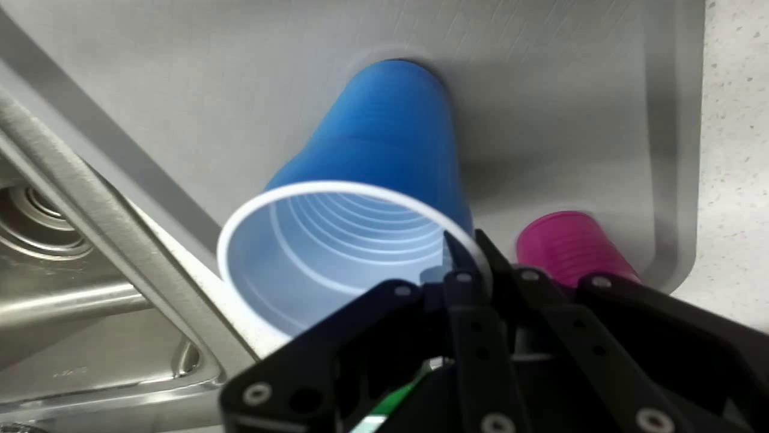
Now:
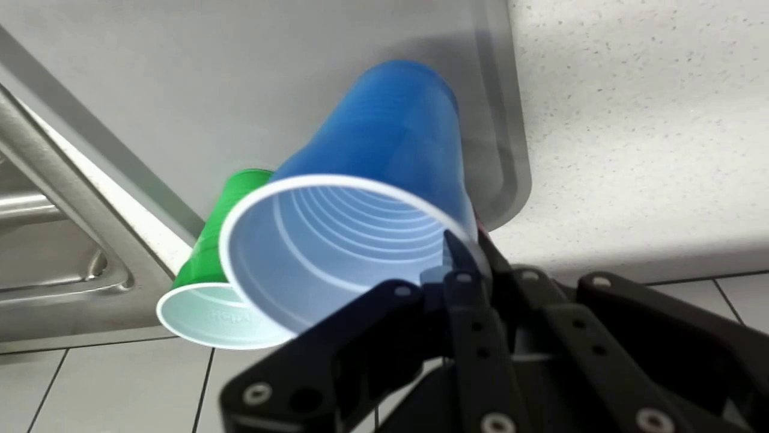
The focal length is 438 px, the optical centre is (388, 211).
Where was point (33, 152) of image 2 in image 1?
[141, 254]
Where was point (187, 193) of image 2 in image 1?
hidden
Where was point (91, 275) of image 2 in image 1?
[181, 372]
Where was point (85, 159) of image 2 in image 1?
[193, 258]
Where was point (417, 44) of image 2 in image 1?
[579, 115]
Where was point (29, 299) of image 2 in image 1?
[117, 401]
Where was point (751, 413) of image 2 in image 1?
on the gripper
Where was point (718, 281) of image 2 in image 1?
out of view
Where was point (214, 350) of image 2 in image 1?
out of view
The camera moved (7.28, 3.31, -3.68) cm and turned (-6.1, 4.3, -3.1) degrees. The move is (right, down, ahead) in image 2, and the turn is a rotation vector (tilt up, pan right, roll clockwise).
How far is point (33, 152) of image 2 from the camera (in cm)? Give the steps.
Same point in image 1: (141, 254)
Lens distortion: small
Without the rotation = (141, 254) rotated by (6.1, -4.3, 3.1) degrees = (96, 193)
Disparity in x = 96 - 33 = 63 px
Pixels from centre = 96 - 388 = -292 px
Depth = (focal length × move right - pixels from centre × move ahead) / disparity = (438 × 7.28 - (-292) × (-3.68)) / 63 = (3188.64 - 1074.56) / 63 = 2114.08 / 63 = 33.6 cm
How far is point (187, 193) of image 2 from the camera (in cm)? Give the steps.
Same point in image 1: hidden, so can't triangulate
Depth by eye ≈ 37.0 cm
